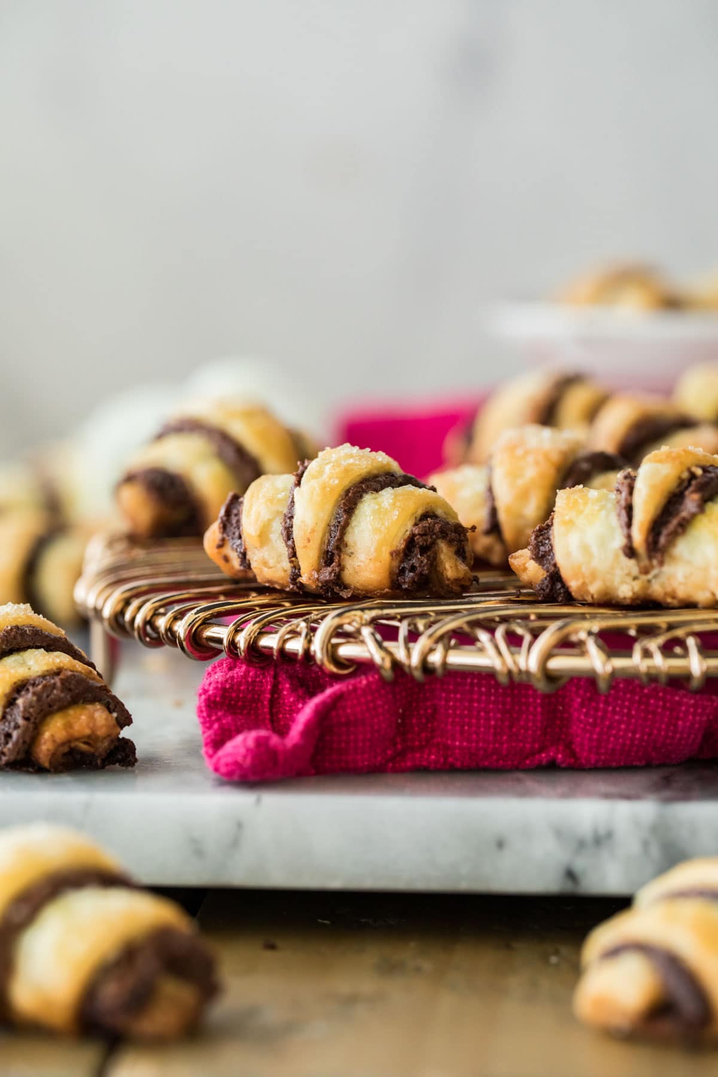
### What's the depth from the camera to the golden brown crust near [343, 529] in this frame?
It's about 470 mm away.

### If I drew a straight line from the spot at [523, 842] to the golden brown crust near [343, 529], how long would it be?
About 91 mm.

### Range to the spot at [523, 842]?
It's about 420 mm away.

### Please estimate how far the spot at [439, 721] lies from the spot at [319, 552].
That's roughly 54 mm.

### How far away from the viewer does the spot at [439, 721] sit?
Roughly 444 mm from the viewpoint.

